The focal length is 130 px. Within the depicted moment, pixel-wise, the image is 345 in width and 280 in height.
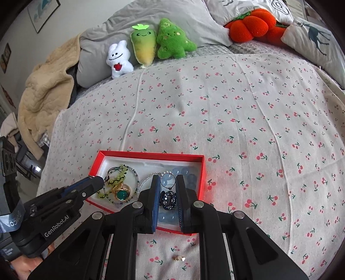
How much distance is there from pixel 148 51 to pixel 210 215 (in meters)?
0.591

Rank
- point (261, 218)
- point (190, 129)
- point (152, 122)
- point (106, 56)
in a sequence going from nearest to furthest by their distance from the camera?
point (261, 218), point (190, 129), point (152, 122), point (106, 56)

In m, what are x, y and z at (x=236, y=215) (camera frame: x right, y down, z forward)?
(0.040, 0.041, 0.062)

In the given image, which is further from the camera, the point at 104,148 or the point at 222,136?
the point at 104,148

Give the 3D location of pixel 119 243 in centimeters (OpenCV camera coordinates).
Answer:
(-2.3, 4.5, 4.5)

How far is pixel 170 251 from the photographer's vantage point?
138 mm

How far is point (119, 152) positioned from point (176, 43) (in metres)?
0.478

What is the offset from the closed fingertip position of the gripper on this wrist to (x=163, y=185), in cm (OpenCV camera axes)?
(-0.8, 1.4, 3.2)

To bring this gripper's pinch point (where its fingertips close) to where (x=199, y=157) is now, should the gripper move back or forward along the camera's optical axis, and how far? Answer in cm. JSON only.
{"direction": "forward", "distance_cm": 2.5}

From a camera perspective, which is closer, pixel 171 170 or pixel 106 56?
pixel 171 170

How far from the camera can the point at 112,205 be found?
0.541 ft

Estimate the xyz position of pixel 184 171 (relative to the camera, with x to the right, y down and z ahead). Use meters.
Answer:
(0.020, 0.032, 0.161)

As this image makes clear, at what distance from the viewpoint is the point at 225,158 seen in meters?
0.190

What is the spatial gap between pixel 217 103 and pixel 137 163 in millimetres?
203

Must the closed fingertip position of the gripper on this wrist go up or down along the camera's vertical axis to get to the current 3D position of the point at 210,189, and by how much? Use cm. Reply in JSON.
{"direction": "down", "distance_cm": 2.6}

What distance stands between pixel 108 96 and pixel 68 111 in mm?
309

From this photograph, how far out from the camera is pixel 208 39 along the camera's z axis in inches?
18.30

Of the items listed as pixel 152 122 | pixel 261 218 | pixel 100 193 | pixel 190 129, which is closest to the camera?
pixel 261 218

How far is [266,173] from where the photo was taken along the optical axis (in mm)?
151

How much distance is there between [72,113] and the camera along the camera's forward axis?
465mm

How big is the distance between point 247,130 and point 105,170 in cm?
25.3

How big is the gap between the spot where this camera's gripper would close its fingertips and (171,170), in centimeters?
3.9

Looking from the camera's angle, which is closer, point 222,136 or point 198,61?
point 222,136

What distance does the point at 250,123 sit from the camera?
0.207m

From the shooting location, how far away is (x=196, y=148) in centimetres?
21.6

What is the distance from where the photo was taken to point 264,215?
0.121 m

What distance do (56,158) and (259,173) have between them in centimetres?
61.4
